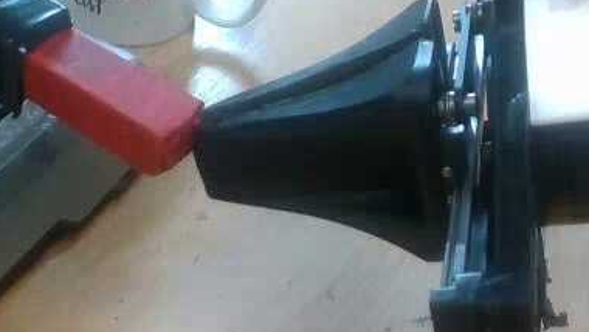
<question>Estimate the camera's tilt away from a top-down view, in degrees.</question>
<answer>49°</answer>
